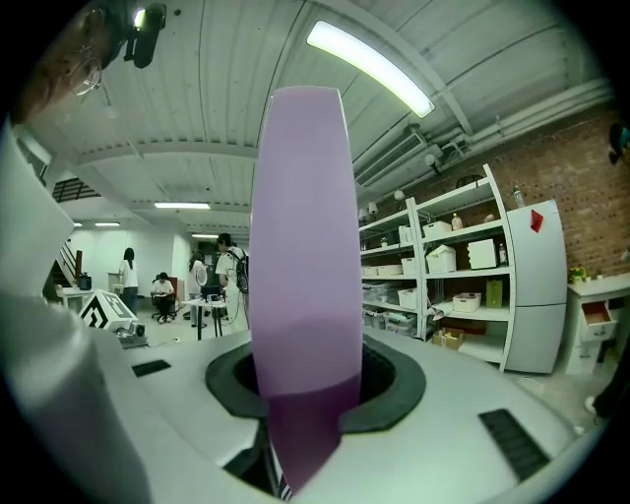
how far is point x=365, y=317 from point x=192, y=309 in real life
In feet, please. Tell me briefly. About 11.7 feet.
Out of point x=242, y=209 and point x=393, y=243, which one is the farther away? Tell me briefly. Point x=242, y=209 is further away.
Estimate how far from the lens point x=192, y=309 is. In feet, please. Tell me briefly. It's roughly 8.5 feet from the lens.
Point x=365, y=317 or point x=431, y=316: which one is nearer the camera? Tell me briefly. Point x=431, y=316 is the nearer one.
Need depth of point x=394, y=185 from the camera. In feet, please. Tell me briefly. The depth is 8.0 feet.
